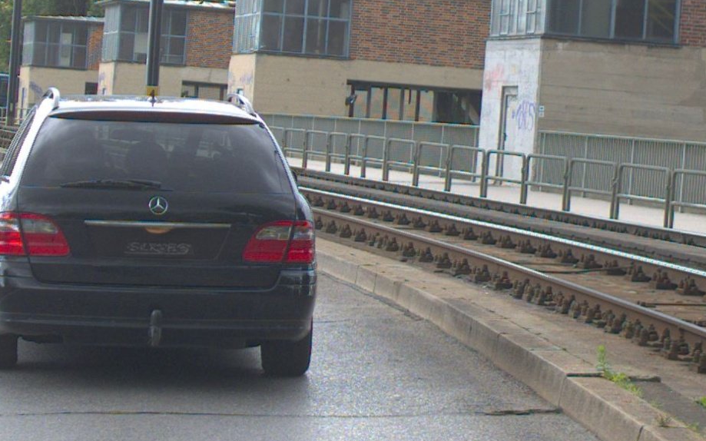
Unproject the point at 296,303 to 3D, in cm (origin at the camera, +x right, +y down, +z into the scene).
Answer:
(-27, 40, 1259)

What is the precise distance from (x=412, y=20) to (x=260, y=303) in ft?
221

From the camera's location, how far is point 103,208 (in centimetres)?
1244

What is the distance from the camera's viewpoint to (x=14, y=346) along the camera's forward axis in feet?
43.5

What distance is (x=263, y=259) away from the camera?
1250cm

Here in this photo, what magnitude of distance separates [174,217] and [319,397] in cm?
117

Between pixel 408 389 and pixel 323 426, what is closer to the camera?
pixel 323 426

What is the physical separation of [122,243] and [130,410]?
2.66 feet

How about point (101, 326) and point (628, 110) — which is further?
point (628, 110)

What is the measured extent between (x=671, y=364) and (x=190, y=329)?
338 centimetres

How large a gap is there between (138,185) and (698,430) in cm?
310

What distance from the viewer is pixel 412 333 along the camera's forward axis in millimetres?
16309

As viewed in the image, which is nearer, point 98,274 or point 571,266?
point 98,274

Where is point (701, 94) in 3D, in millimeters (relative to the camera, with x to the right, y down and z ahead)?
(6957, -2511, 52785)

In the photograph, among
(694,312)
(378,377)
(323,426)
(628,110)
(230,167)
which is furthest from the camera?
(628,110)

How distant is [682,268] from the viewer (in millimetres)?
21572

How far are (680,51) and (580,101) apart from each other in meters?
2.32

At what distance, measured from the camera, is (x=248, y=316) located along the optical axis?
12526 millimetres

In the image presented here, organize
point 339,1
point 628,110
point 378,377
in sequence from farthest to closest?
point 339,1, point 628,110, point 378,377

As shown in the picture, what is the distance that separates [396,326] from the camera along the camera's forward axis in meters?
16.6

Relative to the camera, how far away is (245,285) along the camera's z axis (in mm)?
12582

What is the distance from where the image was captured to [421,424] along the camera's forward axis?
39.9ft

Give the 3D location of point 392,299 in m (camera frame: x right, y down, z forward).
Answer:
(0.28, 0.55, 18.58)
